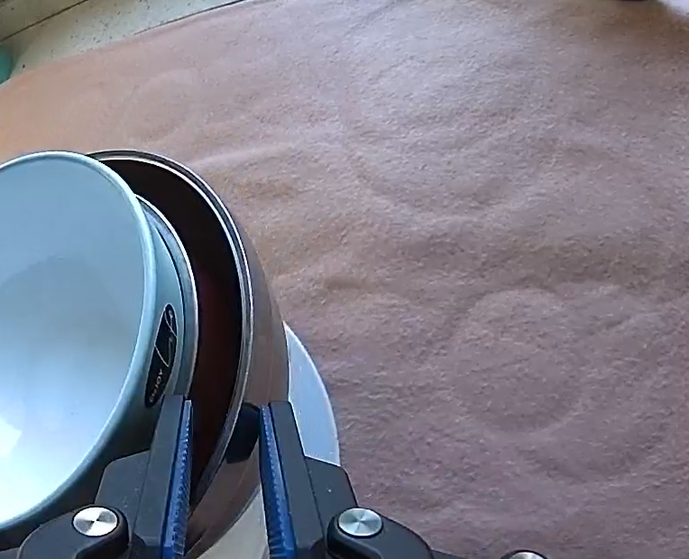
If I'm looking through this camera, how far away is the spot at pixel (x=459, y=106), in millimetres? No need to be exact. 283 millimeters
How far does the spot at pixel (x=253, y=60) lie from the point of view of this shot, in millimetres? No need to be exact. 346 millimeters
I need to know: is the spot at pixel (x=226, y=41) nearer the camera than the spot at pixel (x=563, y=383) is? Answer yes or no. no
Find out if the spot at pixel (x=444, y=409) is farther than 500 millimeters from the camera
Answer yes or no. no
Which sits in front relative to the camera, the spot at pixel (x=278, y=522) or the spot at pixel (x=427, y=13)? the spot at pixel (x=278, y=522)
